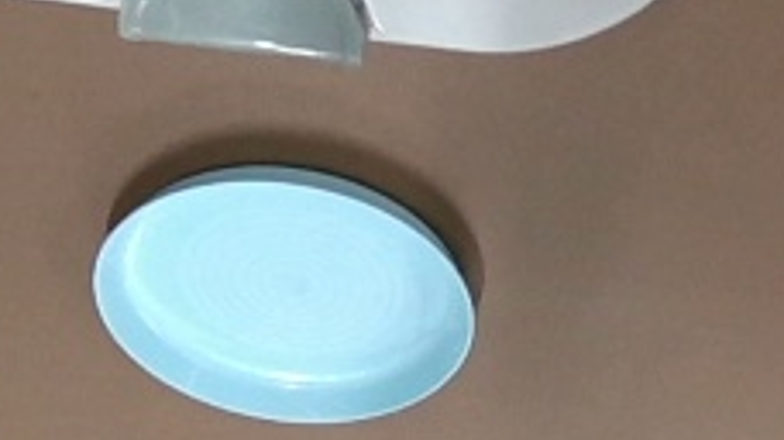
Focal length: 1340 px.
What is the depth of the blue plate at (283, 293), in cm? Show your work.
True size ~ 18.5 cm
Edges: (98, 278), (471, 311)
Size in the image = sqrt((471 - 98)**2 + (311 - 278)**2) = 374 px
Distance = focal length * true size / size in the image = 1340 * 18.5 / 374 = 66.3 cm
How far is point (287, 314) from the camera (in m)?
0.69
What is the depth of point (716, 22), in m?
0.55
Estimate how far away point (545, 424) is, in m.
0.77
